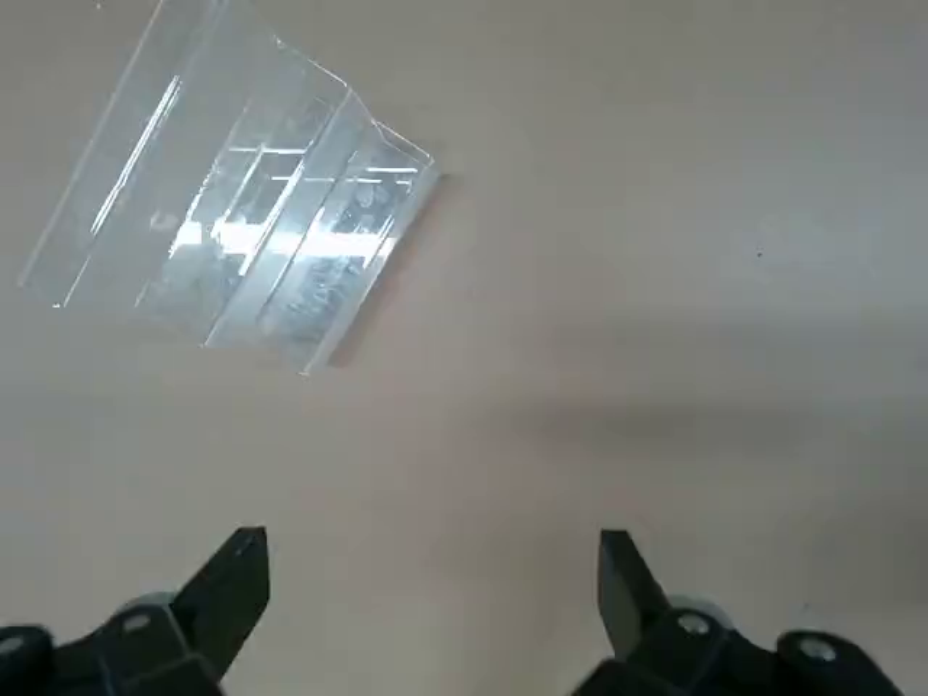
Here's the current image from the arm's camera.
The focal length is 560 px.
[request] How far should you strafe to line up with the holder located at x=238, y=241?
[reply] Left by 187 millimeters.
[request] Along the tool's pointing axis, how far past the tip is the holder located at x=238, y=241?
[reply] 324 millimeters.
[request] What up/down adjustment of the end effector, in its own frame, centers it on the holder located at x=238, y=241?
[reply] Up by 106 millimeters.
